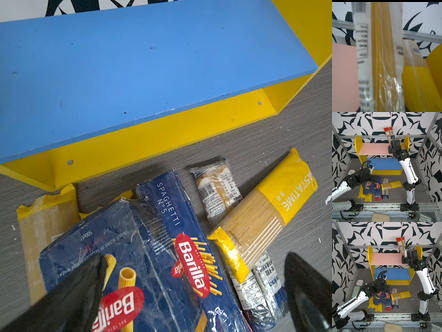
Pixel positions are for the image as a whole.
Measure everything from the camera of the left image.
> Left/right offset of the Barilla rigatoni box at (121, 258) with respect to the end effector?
81mm to the left.
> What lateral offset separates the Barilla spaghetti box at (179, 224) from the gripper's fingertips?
17mm to the left.
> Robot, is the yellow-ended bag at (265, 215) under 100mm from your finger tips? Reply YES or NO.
NO.
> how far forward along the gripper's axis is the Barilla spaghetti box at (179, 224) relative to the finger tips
~149mm.
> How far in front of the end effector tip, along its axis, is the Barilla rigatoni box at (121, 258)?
~86mm.
